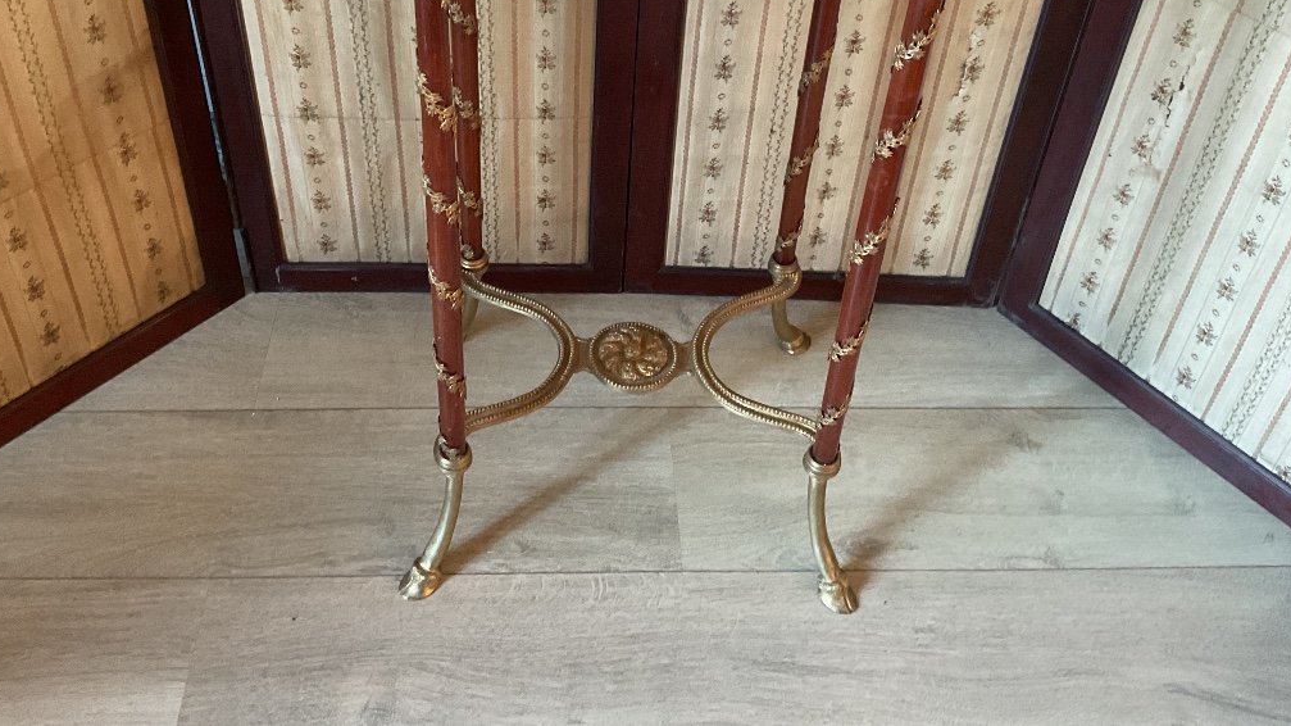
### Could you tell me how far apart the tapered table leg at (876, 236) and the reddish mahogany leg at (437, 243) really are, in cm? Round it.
35 centimetres.

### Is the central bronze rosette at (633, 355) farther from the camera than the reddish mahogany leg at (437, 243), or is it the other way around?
The central bronze rosette.

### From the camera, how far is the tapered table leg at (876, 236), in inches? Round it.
51 inches.

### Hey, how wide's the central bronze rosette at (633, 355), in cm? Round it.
8 centimetres.

